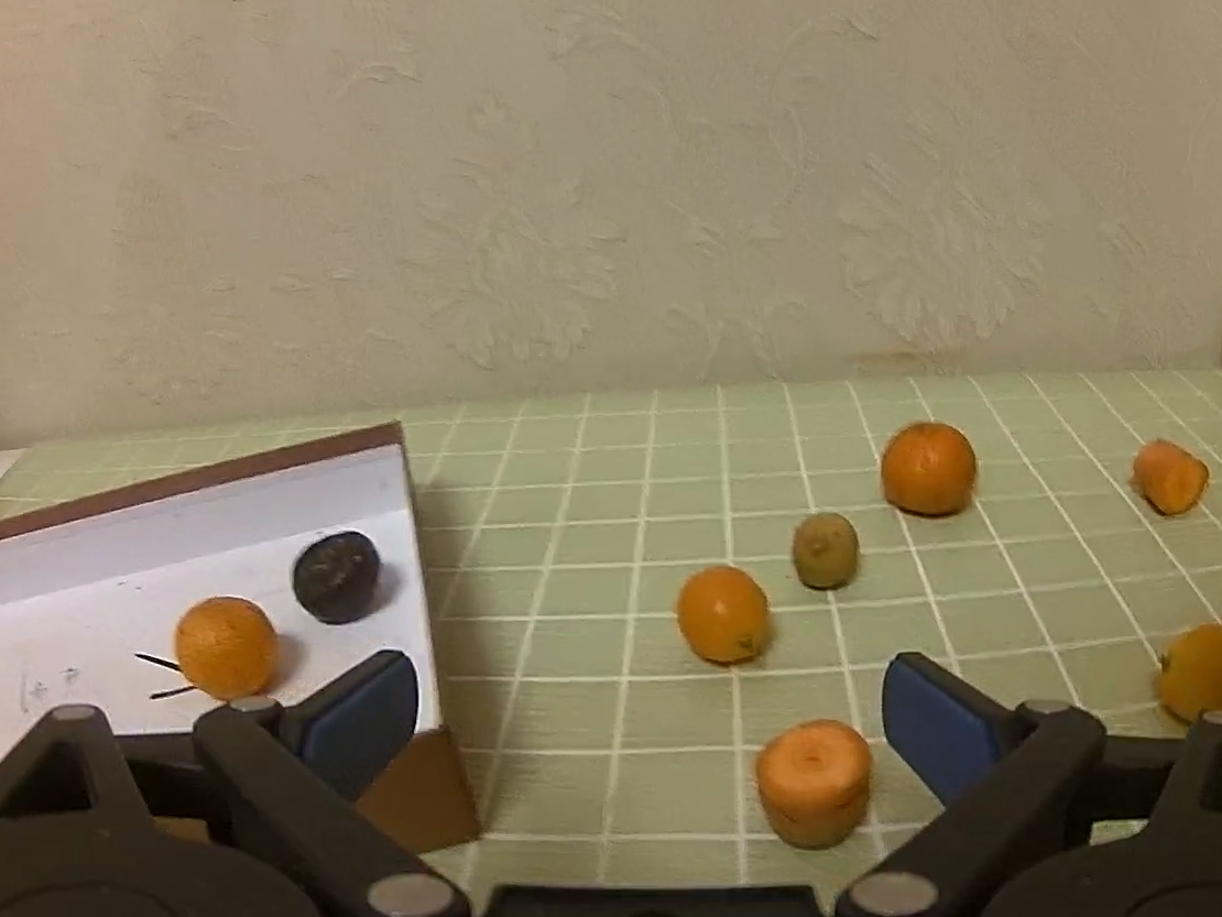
For someone behind the camera facing the same way, is the brown box seen at (54, 597) on their left-hand side?
Options: yes | no
yes
Which side of the dark fruit seen at (335, 577) is the inner side, facing the orange fruit seen at (720, 607), in the image, left or right?
Options: left | right
right
Which side of centre would the brown box seen at (54, 597) appear on in a copy of this photo wrongly mirrored left-to-right once, right or left?
Options: right | left
right
Which one, the orange fruit seen at (720, 607) or the dark fruit seen at (335, 577), is not the rightmost of the two?
Options: the orange fruit | the dark fruit
the dark fruit
